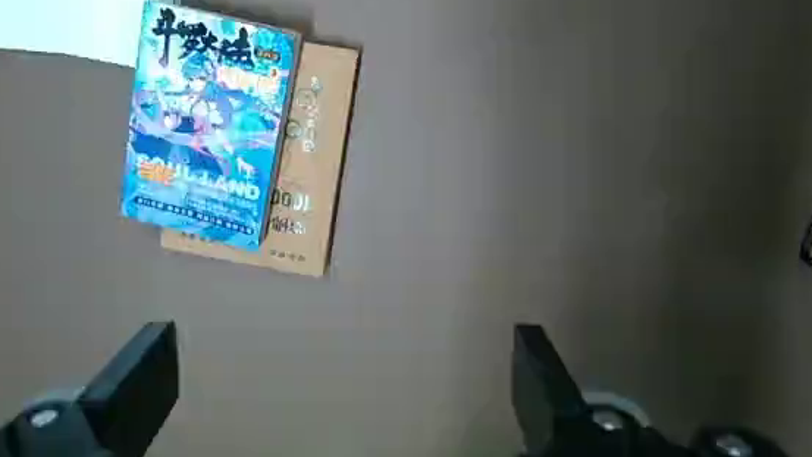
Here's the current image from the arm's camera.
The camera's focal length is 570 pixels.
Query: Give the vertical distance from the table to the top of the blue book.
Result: Its top is 41 mm up.
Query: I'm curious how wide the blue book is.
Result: Something like 146 mm.
